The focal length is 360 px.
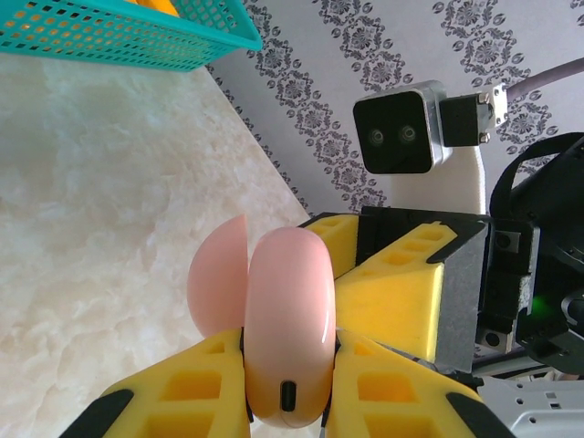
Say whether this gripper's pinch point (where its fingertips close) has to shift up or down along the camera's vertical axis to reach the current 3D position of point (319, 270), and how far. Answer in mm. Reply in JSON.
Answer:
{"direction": "up", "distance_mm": 23}

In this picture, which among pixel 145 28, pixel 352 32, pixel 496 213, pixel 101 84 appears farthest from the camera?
pixel 352 32

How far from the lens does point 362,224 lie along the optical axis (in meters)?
0.187

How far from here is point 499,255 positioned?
0.534 ft

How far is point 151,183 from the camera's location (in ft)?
1.162

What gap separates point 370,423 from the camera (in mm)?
60

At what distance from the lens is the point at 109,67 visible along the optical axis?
376 millimetres

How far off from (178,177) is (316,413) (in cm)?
35.0

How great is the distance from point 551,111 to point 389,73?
23.7cm

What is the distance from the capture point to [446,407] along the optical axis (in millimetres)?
64

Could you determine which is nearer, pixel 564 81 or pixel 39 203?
pixel 39 203

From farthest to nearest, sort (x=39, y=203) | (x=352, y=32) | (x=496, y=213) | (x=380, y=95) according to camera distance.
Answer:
(x=352, y=32)
(x=39, y=203)
(x=496, y=213)
(x=380, y=95)

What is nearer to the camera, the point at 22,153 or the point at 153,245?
the point at 22,153

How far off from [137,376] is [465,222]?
0.443 feet

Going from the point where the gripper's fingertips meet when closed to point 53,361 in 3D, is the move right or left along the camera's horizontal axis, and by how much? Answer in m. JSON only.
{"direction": "left", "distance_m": 0.147}

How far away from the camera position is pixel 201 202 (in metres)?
0.402

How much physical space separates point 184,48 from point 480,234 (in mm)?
380

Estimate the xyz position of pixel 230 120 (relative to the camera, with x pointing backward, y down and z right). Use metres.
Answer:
(-0.535, -0.151, -0.083)

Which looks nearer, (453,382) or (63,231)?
(453,382)

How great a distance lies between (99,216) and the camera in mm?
293

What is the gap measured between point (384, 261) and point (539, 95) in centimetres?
53.3

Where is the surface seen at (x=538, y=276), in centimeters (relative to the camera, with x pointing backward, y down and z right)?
(-24.1, 3.7, 17.2)

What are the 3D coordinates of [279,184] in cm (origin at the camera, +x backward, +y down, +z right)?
(-57.1, -5.9, -1.0)

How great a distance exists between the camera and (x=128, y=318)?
27.5cm

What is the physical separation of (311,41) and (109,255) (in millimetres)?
456

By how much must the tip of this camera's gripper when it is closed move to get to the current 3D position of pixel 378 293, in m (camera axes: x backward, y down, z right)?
(-0.026, -0.010, 0.030)

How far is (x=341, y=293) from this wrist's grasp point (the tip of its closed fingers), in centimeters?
3.4
